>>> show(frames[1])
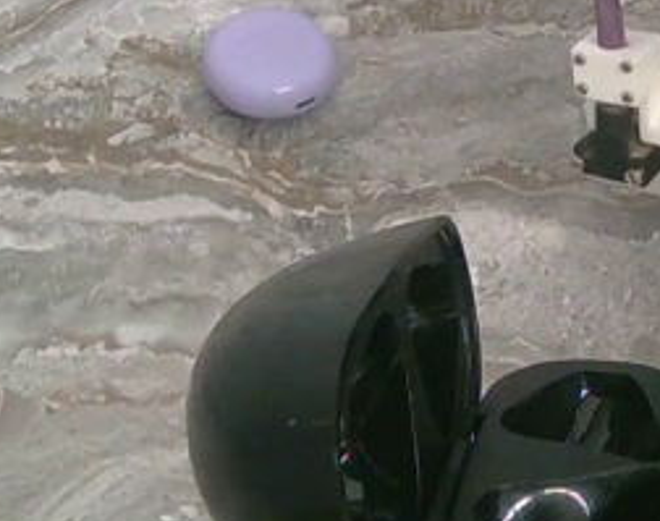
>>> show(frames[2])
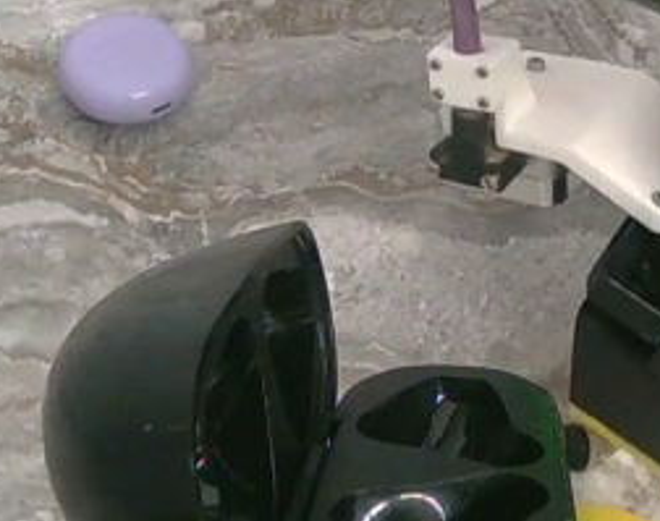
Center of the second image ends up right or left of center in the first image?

right

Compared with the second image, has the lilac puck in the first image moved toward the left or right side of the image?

right

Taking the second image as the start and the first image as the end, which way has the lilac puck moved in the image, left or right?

right

